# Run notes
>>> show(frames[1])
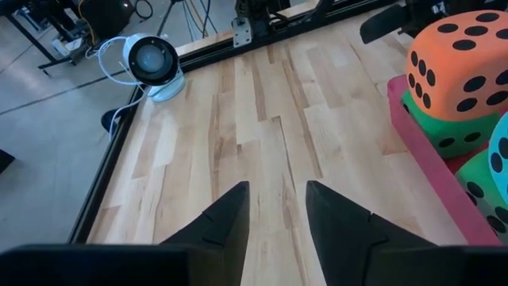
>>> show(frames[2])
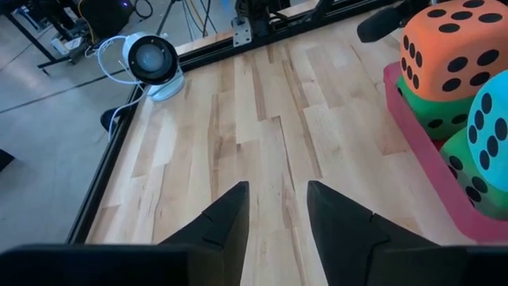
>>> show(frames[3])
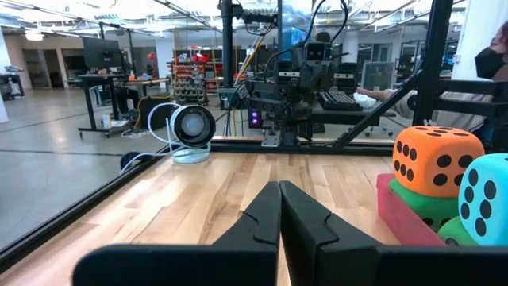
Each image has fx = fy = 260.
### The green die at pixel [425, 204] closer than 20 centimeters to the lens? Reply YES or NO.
NO.

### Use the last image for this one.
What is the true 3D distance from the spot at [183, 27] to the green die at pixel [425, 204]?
560.2 centimeters.

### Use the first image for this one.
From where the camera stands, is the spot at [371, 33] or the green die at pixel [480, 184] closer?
The green die at pixel [480, 184].

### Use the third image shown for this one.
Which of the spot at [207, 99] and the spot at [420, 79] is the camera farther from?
The spot at [207, 99].

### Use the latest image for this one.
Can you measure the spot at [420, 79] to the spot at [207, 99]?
477.0 centimeters.

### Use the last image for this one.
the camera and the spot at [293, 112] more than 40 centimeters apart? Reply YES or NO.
YES.

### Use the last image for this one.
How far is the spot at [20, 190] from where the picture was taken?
244.1 centimeters.

